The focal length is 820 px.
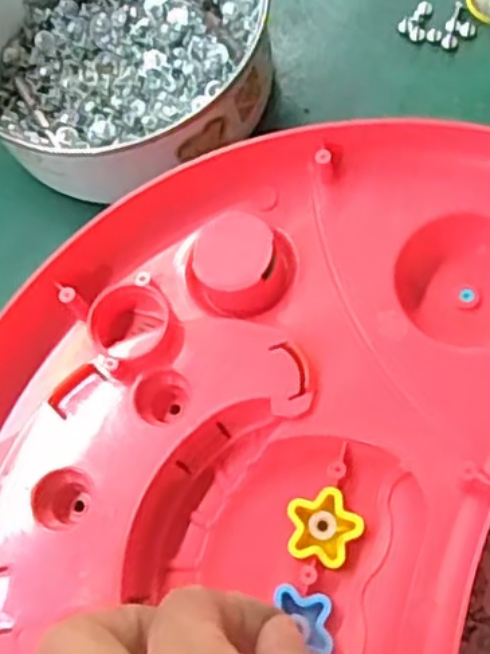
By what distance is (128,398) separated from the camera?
1.032 ft

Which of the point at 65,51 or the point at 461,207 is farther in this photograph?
the point at 65,51

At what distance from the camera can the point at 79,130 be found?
1.257 ft

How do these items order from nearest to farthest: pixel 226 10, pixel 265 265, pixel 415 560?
pixel 415 560
pixel 265 265
pixel 226 10

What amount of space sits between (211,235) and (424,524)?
13.0cm

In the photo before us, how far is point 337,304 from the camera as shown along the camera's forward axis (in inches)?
12.25

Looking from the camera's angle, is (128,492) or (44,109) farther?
(44,109)

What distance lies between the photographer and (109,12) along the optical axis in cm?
40.5

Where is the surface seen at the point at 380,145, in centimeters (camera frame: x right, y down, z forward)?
(5.4, -7.2, 32.3)

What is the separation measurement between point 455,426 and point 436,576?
2.02 inches

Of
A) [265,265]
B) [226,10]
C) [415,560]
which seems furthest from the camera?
[226,10]

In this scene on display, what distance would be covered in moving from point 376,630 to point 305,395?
0.273 feet

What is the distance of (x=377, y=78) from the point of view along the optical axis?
1.260 ft

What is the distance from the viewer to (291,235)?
0.328 meters

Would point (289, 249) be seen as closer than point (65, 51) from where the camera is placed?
Yes

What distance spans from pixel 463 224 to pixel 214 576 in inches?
6.41

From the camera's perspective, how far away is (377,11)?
39.5 centimetres

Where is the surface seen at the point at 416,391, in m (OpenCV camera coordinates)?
(0.062, 0.023, 0.293)

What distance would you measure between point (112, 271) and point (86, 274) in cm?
1.1

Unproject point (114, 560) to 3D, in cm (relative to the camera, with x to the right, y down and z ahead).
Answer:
(-4.6, 8.2, 29.5)

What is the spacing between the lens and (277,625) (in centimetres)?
26.6

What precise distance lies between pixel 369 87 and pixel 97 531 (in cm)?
23.2

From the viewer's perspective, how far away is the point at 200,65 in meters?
0.379
